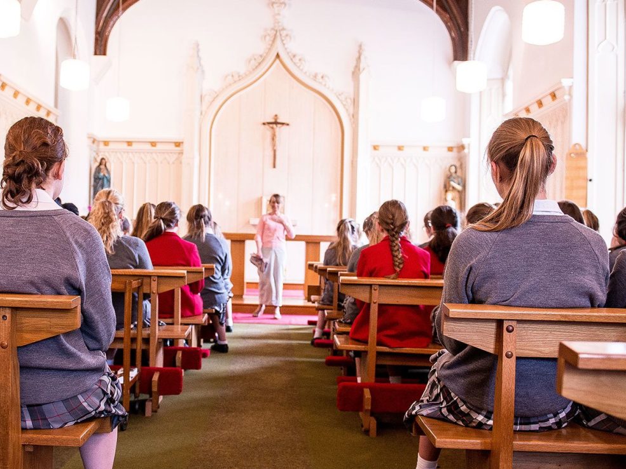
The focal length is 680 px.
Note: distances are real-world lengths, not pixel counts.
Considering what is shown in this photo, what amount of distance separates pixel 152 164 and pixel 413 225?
176 inches

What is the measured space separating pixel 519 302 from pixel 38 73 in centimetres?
824

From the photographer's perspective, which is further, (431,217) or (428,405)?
(431,217)

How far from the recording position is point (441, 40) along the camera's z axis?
11.4m

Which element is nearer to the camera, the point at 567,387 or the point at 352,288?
the point at 567,387

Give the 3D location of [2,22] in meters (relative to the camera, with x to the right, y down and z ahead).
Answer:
(-2.50, -1.71, 5.32)

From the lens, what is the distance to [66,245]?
73.4 inches

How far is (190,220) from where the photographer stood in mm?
5546

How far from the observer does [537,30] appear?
18.1 ft

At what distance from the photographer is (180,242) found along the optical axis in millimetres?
4563

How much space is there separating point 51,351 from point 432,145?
10.1 m

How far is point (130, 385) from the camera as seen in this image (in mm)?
3312

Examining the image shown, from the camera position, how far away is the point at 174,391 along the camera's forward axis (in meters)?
3.51

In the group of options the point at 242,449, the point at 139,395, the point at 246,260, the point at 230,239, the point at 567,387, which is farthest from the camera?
the point at 246,260

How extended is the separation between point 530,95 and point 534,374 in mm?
7205

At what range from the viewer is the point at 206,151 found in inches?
445

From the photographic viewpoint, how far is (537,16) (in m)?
5.49

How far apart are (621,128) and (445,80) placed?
16.1ft

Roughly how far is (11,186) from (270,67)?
9790 mm

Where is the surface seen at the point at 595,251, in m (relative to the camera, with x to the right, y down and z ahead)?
(0.78, 0.05, 1.92)

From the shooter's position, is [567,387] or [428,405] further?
[428,405]

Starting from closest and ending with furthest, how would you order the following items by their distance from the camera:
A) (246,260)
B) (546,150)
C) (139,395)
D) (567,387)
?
(567,387), (546,150), (139,395), (246,260)

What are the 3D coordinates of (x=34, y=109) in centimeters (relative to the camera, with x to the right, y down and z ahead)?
(-356, -160, 843)
